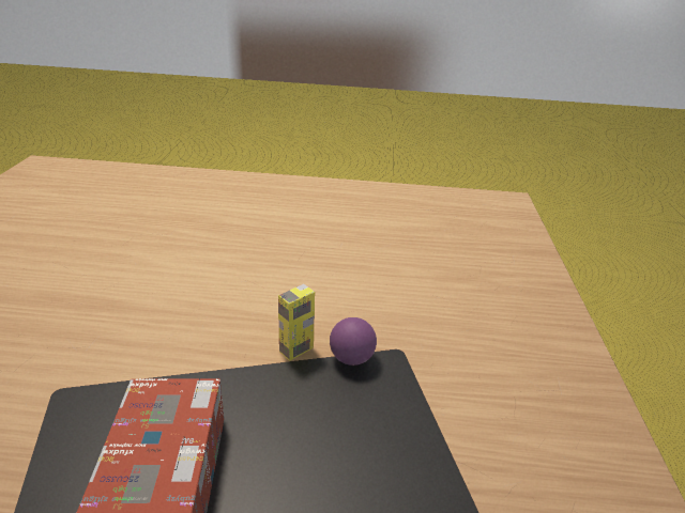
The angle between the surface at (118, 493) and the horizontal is 0 deg.
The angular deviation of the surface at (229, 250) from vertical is 90 deg.
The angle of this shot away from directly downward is 58 deg.
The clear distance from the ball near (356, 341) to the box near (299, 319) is 2.2 cm.
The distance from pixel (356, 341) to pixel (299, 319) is 7.2 cm.
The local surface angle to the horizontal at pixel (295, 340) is 90 deg.
